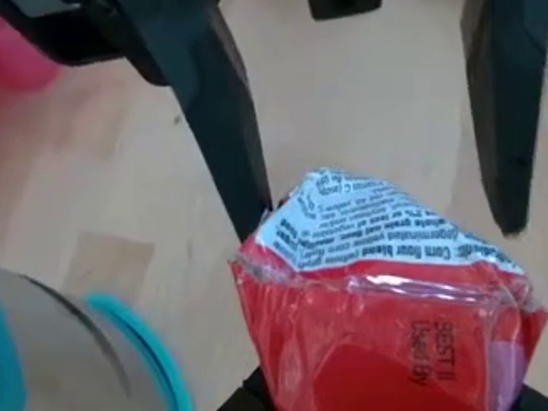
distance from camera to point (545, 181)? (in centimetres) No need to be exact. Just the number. 37
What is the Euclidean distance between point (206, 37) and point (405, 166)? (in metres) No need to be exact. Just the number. 0.28
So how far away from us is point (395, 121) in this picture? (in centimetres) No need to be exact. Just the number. 39
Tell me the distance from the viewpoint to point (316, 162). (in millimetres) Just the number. 379
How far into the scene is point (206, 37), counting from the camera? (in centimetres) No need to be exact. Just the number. 12
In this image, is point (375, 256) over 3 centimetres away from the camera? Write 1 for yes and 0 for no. 1
